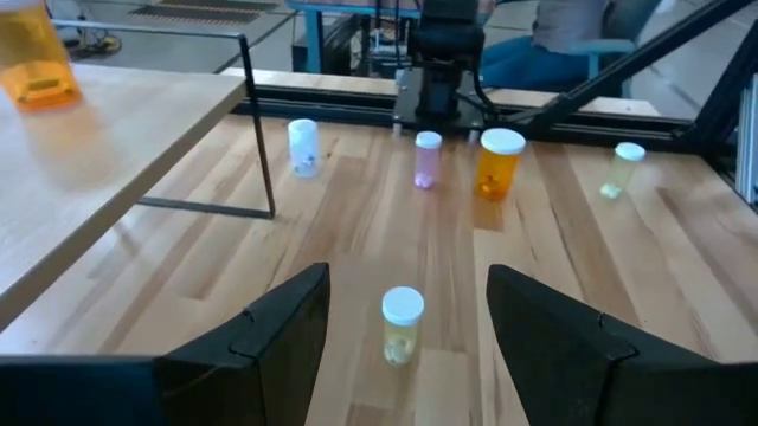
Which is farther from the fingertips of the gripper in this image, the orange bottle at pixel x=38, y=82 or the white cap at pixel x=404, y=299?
The orange bottle
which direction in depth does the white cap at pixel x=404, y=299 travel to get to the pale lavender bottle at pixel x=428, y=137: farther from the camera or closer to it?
Farther
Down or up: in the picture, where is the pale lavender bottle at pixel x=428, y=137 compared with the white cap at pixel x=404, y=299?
Up
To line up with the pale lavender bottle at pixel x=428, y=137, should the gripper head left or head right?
Right
